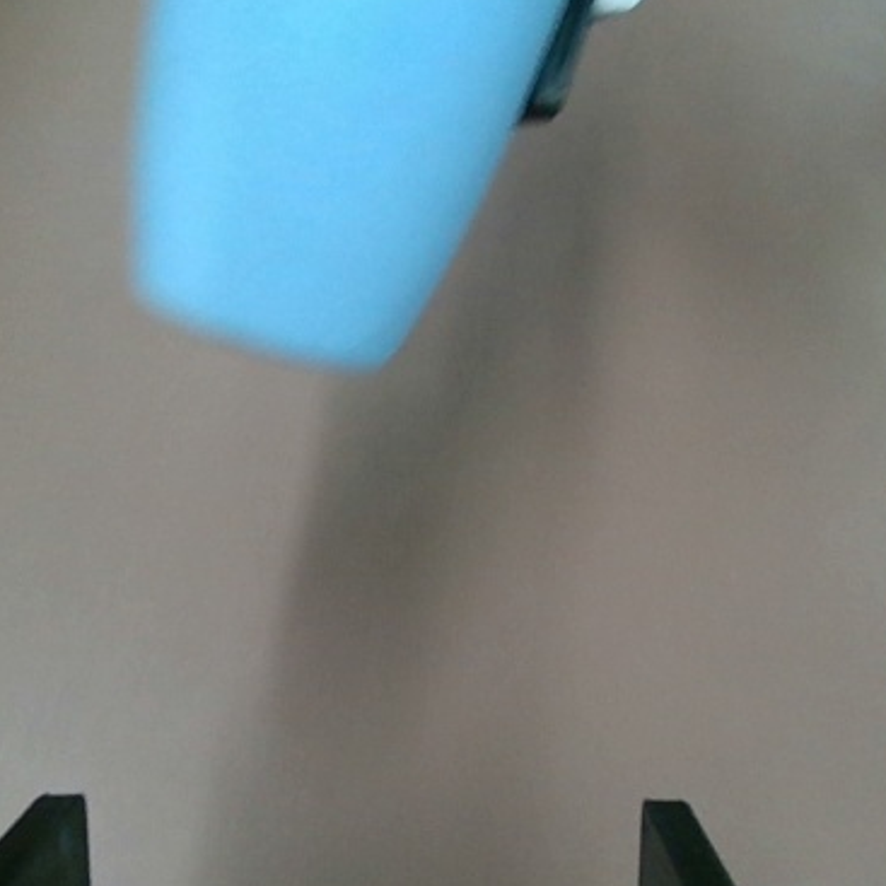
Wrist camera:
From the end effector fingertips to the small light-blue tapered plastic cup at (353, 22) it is 0.16 m.
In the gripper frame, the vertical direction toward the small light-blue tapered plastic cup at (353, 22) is up.
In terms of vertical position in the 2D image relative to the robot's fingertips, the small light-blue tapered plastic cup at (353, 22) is further up.
